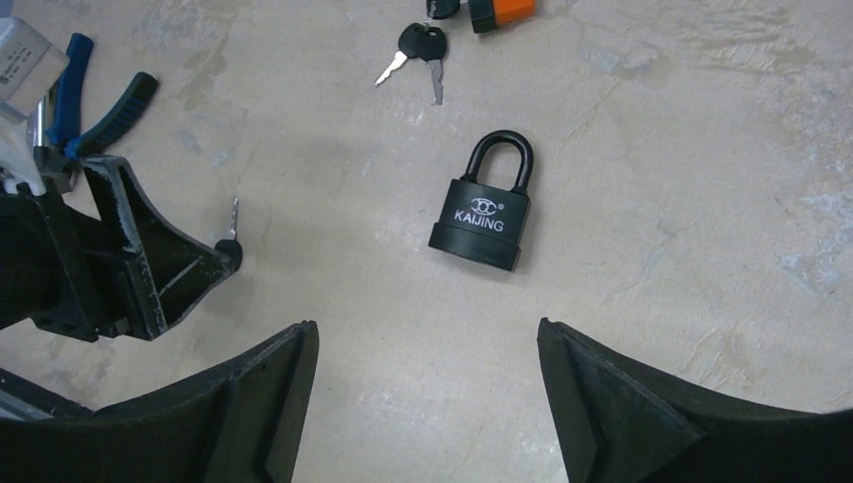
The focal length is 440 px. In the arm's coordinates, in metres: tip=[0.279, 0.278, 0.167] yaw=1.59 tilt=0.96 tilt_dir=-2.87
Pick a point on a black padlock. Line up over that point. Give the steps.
Black padlock: at (478, 228)
Going straight down, the gripper lands at: (505, 340)
Offset right in the image ~ -0.009 m
Offset up in the image ~ 0.069 m
Image right, in the arm's axes = (cos(yaw), sin(yaw)) = (cos(1.59), sin(1.59)) = (-0.019, 1.000)
Image up, in the arm's axes = (-sin(yaw), cos(yaw)) = (-1.000, -0.019)
Move = offset right * image right + offset up * image up = -0.009 * (-0.019, 1.000) + 0.069 * (-1.000, -0.019) = (-0.069, -0.010) m
Target = tip + move = (0.279, 0.278) + (-0.069, -0.010) = (0.210, 0.268) m
Distance to move = sqrt((-0.069)**2 + (-0.010)**2) = 0.070 m
Lined up to begin with (within 0.02 m)? 0.070 >= 0.02, so no
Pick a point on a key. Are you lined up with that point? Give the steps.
Key: at (406, 44)
Going straight down, the gripper lands at: (505, 340)
Offset right in the image ~ -0.059 m
Offset up in the image ~ 0.213 m
Image right, in the arm's axes = (cos(yaw), sin(yaw)) = (cos(1.59), sin(1.59)) = (-0.019, 1.000)
Image up, in the arm's axes = (-sin(yaw), cos(yaw)) = (-1.000, -0.019)
Move = offset right * image right + offset up * image up = -0.059 * (-0.019, 1.000) + 0.213 * (-1.000, -0.019) = (-0.212, -0.063) m
Target = tip + move = (0.279, 0.278) + (-0.212, -0.063) = (0.067, 0.215) m
Distance to move = sqrt((-0.212)**2 + (-0.063)**2) = 0.221 m
Lined up (within 0.02 m)? 0.221 >= 0.02, so no
